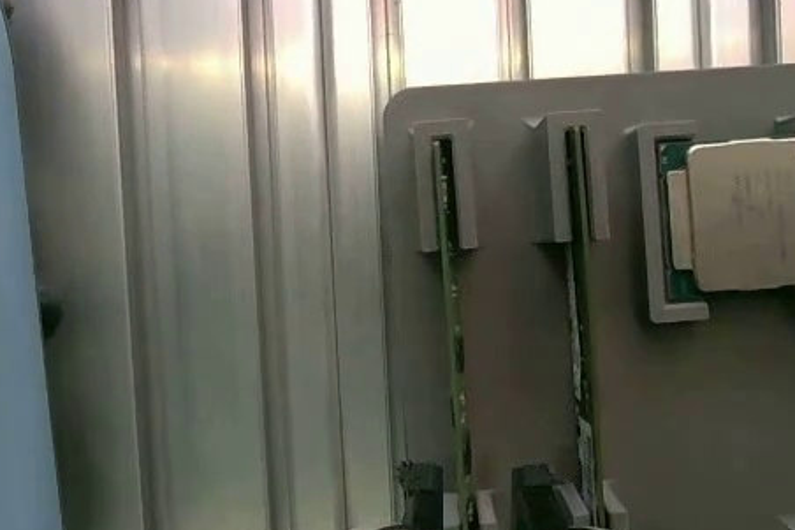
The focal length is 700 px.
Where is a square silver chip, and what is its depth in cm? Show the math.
Position in the image: (753, 189)
Opposite edges: (751, 139), (759, 289)
Size in the image = √((759 − 751)² + (289 − 139)²) = 150 px
Actual size ≈ 4.3 cm
Distance from the camera = focal length × actual size ÷ size in the image = 700 × 4.3 ÷ 150 = 20.1 cm
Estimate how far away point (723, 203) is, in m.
0.198
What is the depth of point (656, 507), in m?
0.214
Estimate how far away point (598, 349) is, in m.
0.212
